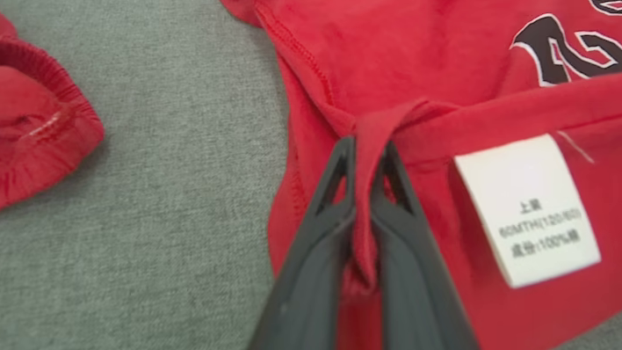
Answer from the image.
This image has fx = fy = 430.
### Estimate the camera's range to pixel x=9, y=307.
A: 44.1 centimetres
B: 13.5 centimetres
C: 79.7 centimetres
D: 24.4 centimetres
B

### Please report the distance between the lens and pixel x=375, y=0.
A: 11.1 centimetres
B: 21.1 centimetres
B

### Depth estimate for pixel x=455, y=321, please.
A: 3.0 centimetres
B: 1.4 centimetres
C: 0.7 centimetres
D: 6.3 centimetres
D

### Report the point-to-point distance between pixel x=455, y=321 and pixel x=220, y=341.
A: 3.7 centimetres
B: 8.6 centimetres
C: 5.6 centimetres
D: 13.3 centimetres
B

### Compute the depth of pixel x=220, y=341 in camera coordinates.
A: 13.2 centimetres
B: 8.4 centimetres
C: 32.0 centimetres
D: 20.5 centimetres
A

### Say the depth of pixel x=1, y=76.
A: 13.7 centimetres
B: 55.4 centimetres
C: 27.5 centimetres
D: 111.5 centimetres
A

